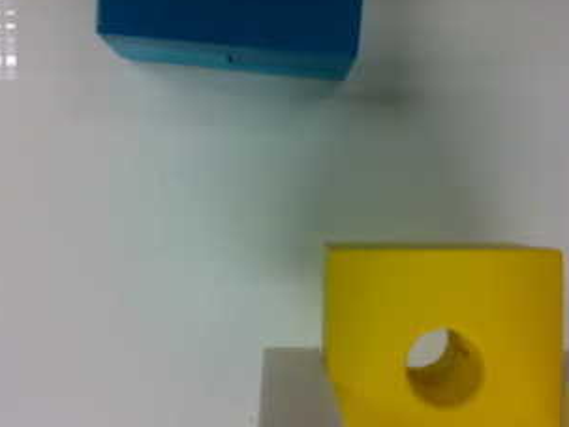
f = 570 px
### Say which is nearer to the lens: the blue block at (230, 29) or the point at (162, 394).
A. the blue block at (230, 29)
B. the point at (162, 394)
A

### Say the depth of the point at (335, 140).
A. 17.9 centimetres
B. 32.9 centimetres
A

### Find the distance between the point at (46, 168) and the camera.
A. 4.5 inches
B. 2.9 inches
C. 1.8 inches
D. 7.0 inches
D

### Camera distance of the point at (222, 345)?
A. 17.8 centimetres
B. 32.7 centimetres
A

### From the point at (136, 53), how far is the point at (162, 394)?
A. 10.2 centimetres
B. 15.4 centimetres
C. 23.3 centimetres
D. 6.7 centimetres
A

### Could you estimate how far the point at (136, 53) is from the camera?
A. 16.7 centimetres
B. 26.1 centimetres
A

